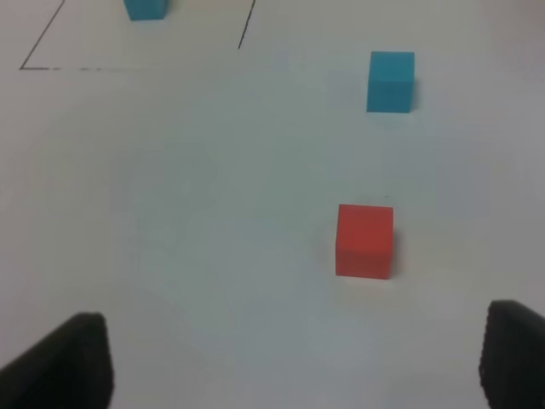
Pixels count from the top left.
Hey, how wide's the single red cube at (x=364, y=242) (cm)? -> Roughly 4.1 centimeters.
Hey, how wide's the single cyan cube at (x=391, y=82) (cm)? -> Roughly 4.0 centimeters.
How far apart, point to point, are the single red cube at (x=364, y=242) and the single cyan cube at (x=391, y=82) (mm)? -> Roughly 174 millimeters.
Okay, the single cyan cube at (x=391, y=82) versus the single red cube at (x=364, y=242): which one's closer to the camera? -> The single red cube.
